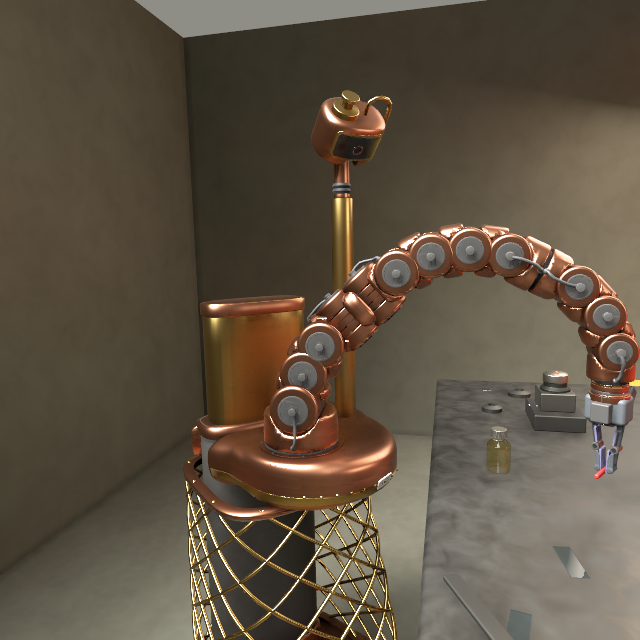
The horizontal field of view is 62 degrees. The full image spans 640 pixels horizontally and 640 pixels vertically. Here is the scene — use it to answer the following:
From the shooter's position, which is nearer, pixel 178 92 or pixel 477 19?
pixel 477 19

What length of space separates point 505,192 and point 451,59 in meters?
0.836

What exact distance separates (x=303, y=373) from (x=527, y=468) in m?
0.570

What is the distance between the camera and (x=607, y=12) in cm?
289.3

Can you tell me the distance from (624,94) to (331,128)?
2.587 m

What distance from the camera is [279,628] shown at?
53.06 inches

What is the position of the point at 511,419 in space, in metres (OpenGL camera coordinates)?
(0.550, -0.286, -1.528)

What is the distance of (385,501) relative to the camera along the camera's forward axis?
2.599m

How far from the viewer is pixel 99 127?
263.8 centimetres

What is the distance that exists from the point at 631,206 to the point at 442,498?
2647 millimetres

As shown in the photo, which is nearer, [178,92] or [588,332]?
[588,332]

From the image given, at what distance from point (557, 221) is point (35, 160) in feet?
8.922

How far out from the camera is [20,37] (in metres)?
2.147

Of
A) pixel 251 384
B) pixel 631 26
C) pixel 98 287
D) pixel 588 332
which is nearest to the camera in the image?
pixel 588 332

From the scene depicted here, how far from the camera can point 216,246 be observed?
361.0cm

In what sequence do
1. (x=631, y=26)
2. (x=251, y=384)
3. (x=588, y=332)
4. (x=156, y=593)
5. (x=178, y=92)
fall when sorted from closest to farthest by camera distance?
1. (x=588, y=332)
2. (x=251, y=384)
3. (x=156, y=593)
4. (x=631, y=26)
5. (x=178, y=92)

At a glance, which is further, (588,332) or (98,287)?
(98,287)

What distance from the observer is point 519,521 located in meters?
0.974

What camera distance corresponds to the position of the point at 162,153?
3.221 meters

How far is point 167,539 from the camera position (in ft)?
7.565

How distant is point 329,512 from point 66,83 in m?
2.310

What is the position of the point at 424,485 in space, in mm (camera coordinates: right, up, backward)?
(542, -858, -2760)

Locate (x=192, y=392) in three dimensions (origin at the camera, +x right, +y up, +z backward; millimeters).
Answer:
(-871, -495, -3634)
